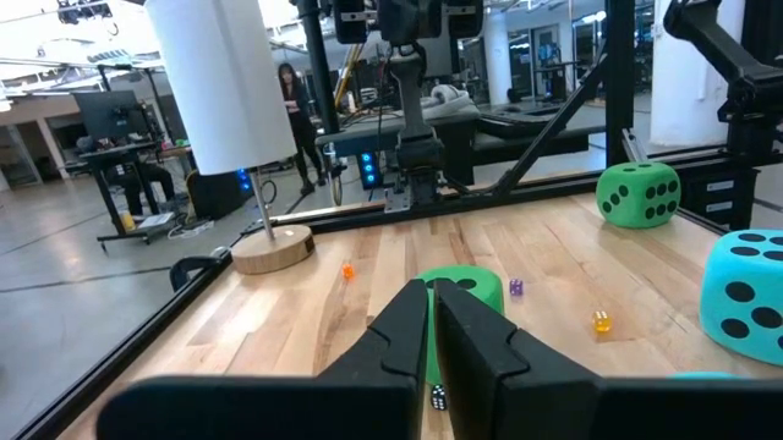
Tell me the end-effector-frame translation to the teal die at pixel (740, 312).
0.252 m right, then 0.110 m down, then 0.161 m forward
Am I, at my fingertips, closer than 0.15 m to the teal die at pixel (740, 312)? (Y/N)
N
